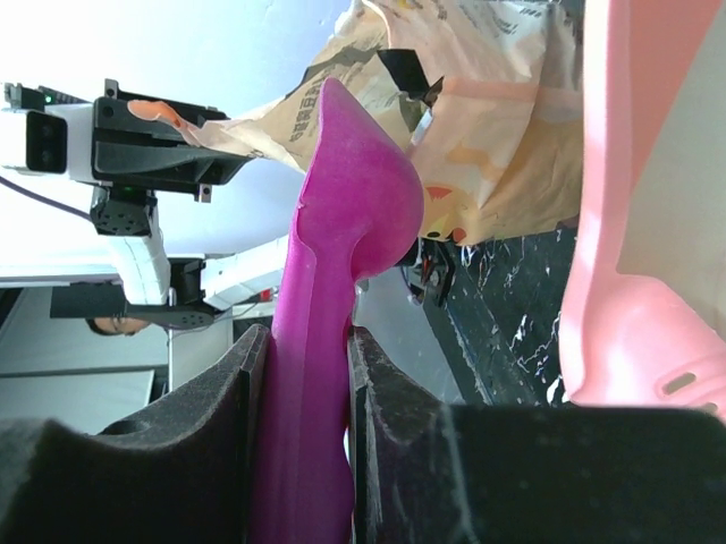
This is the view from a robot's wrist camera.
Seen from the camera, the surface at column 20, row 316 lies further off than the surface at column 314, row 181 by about 3244mm.
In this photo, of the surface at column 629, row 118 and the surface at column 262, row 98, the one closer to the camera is the surface at column 629, row 118.
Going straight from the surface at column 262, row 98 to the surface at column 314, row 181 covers 719mm.
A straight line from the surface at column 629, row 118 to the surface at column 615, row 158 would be 13mm long.
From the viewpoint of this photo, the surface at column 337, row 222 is 163mm away.
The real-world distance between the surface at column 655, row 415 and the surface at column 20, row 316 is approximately 4222mm.
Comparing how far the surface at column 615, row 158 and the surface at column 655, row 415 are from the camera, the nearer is the surface at column 655, row 415.
